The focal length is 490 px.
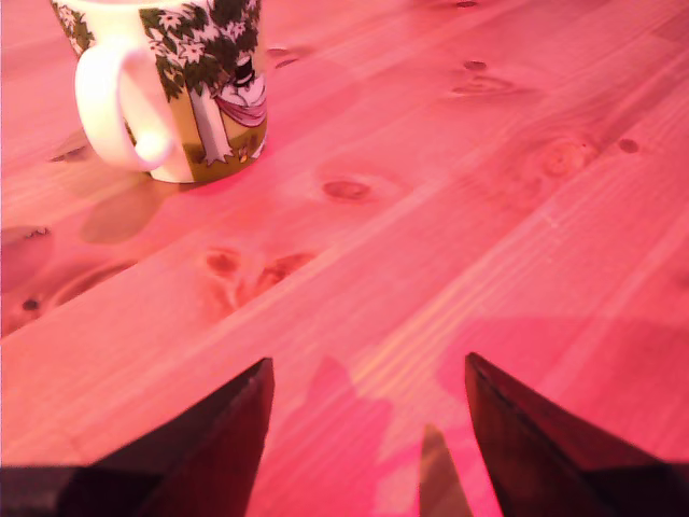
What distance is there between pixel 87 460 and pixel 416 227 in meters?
0.144

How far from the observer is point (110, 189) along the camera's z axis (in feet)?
0.739

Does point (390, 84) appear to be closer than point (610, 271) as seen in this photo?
No

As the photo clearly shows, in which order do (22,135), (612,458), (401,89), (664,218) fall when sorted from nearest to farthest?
(612,458) → (664,218) → (22,135) → (401,89)

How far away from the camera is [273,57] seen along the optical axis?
32.0 cm

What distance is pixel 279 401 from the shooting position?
0.154m

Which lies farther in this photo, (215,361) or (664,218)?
(664,218)

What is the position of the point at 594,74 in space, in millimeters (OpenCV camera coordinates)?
(158, -115, 308)

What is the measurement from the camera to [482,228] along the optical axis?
21.0cm

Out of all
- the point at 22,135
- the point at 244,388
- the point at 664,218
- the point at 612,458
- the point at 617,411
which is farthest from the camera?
the point at 22,135

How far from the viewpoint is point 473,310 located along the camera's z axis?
179 mm

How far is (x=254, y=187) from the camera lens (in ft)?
0.746

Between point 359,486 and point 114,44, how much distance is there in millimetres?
165

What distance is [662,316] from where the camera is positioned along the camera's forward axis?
17.8 centimetres

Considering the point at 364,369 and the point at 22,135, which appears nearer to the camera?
the point at 364,369

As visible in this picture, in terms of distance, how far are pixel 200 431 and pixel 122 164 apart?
0.420ft

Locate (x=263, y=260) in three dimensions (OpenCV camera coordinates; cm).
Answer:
(-3.2, 0.1, 19.5)

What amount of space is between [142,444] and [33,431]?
82mm

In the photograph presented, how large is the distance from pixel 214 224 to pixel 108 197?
5.3cm

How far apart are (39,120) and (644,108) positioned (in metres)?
0.335

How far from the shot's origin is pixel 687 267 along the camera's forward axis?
0.195m

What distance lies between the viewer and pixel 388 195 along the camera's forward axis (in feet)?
0.737

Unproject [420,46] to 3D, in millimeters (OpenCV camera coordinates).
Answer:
(53, -145, 335)
